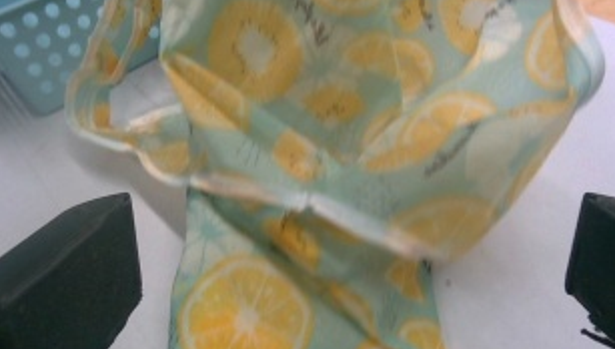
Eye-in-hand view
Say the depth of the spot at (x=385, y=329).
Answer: About 18.0 centimeters
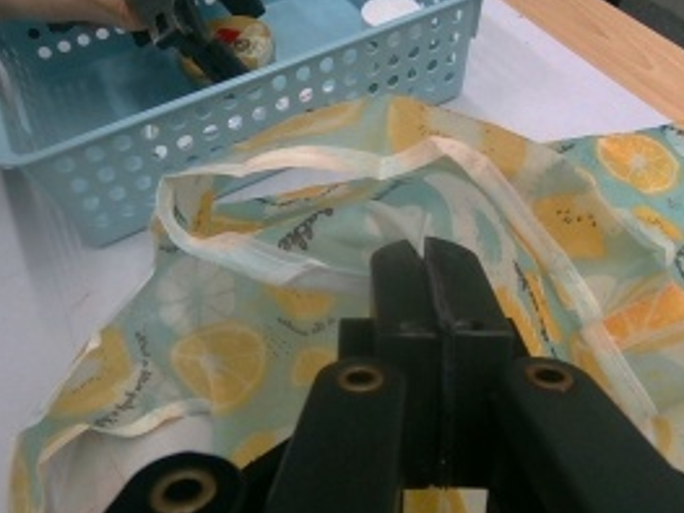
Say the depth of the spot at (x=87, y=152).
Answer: About 28.9 centimeters
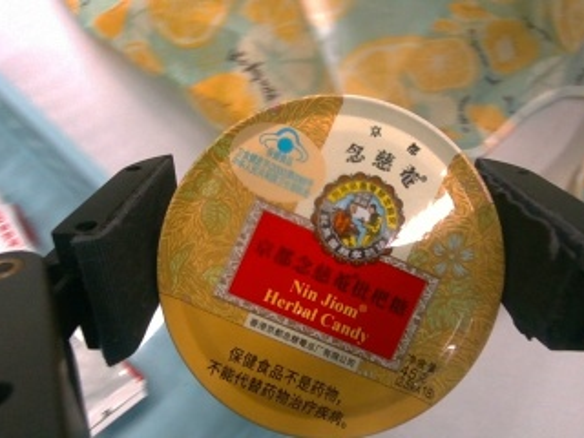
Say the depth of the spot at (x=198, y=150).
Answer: About 23.6 centimeters
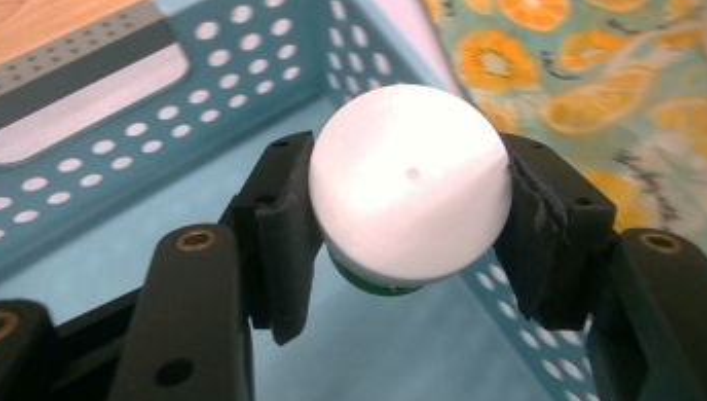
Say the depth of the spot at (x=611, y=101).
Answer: About 19.1 centimeters
